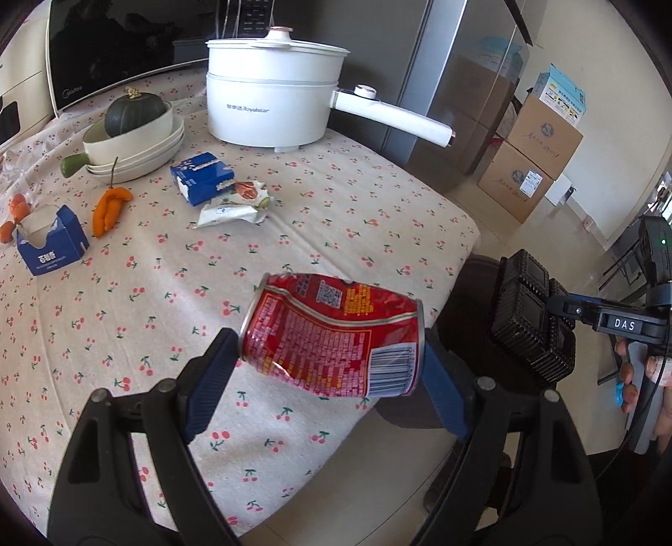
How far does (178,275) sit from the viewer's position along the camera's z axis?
0.209 metres

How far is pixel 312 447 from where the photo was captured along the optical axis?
0.144 m

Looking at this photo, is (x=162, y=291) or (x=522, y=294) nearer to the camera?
(x=522, y=294)

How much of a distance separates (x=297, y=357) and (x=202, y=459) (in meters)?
0.125

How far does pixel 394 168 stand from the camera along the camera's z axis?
16.13 inches

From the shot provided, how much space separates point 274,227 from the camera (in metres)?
0.267

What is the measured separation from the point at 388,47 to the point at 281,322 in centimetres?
56.8

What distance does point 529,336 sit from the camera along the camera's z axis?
0.495 ft

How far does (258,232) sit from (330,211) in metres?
0.091

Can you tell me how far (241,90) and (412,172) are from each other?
1.409 ft

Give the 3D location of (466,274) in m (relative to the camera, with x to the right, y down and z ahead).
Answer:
(0.219, 0.015, 0.357)

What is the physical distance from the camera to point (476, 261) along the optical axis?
1.130 feet

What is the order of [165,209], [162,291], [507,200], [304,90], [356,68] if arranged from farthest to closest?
1. [507,200]
2. [356,68]
3. [304,90]
4. [165,209]
5. [162,291]

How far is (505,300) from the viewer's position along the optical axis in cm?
17.9

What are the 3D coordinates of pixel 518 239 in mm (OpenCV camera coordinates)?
(887, -114, 934)

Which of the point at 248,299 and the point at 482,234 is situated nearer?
the point at 248,299

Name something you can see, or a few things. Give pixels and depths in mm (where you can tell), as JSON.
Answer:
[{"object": "tray", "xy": [529, 319], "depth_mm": 157}, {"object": "crushed red drink can", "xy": [332, 336], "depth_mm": 111}, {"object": "blue tissue box", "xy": [50, 248]}, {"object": "cherry-print tablecloth", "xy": [294, 235], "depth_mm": 263}, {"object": "squash", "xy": [134, 115], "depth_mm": 235}, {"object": "white electric pot", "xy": [273, 93], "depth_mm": 290}]

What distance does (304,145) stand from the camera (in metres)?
0.409
